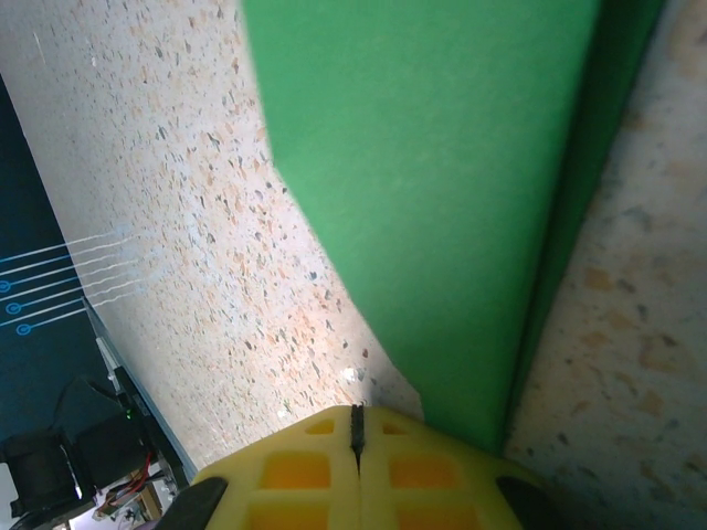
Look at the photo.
From the viewpoint of this photo, the surface at (476, 240) is six centimetres away.
The distance separating the surface at (39, 400) and the surface at (29, 127) is roughly forty-six centimetres.
The photo places the surface at (284, 511) at a depth of six centimetres.
The surface at (278, 401) sits fourteen centimetres from the camera.
In this image, the depth of the surface at (203, 83) is roughly ten centimetres.
